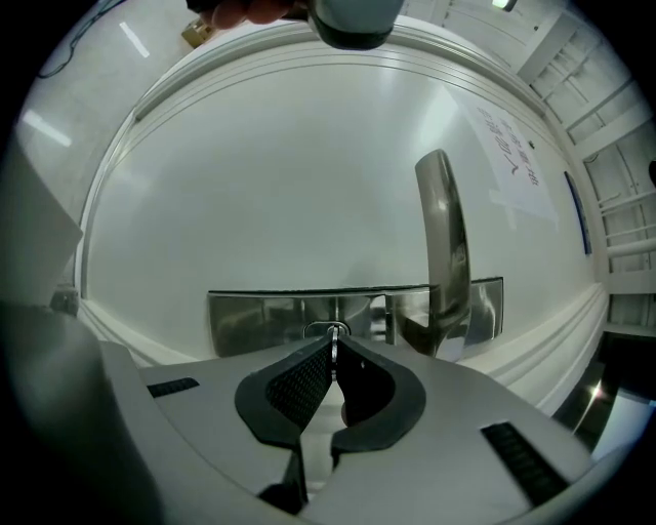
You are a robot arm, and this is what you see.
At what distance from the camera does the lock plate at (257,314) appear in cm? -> 12.7
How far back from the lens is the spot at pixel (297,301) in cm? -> 12.7
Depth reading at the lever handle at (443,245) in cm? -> 7.5
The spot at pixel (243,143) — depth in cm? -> 15.9
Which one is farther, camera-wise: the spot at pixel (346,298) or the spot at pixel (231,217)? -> spot at pixel (231,217)
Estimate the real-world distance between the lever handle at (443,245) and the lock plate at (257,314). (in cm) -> 14.9
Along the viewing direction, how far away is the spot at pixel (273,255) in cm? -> 14.0
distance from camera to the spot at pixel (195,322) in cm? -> 13.3
